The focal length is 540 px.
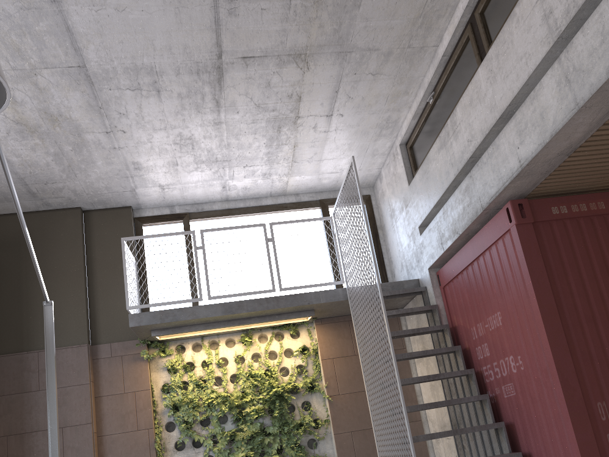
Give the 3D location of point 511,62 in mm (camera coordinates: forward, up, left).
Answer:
(4539, 1311, -1660)

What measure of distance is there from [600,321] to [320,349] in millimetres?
3644

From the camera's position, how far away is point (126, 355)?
694 centimetres

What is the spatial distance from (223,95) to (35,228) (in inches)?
137

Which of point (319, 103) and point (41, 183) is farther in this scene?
point (41, 183)

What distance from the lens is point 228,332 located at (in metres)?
7.29

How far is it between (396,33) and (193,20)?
1967 mm

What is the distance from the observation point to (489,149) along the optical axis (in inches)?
195

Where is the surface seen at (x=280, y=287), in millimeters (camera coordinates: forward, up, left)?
(6656, -735, 298)

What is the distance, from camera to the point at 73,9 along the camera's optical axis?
4.72 metres

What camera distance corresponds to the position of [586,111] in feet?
12.5

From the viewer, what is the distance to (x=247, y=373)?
7.13 meters

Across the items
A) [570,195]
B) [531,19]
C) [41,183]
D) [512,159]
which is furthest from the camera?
[41,183]

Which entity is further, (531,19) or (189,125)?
(189,125)

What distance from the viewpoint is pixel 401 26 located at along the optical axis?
18.1 ft

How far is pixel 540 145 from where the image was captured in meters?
4.20

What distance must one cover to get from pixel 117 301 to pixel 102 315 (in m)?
0.27

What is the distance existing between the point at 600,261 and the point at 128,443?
5.70 meters

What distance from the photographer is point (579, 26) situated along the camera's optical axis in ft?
12.7

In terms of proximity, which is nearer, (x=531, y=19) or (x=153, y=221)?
(x=531, y=19)

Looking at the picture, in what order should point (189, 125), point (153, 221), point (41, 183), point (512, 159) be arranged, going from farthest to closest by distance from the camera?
point (153, 221), point (41, 183), point (189, 125), point (512, 159)

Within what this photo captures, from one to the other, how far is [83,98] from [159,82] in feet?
2.63

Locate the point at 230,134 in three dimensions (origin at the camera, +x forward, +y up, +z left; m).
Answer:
(6.66, 1.11, 0.89)
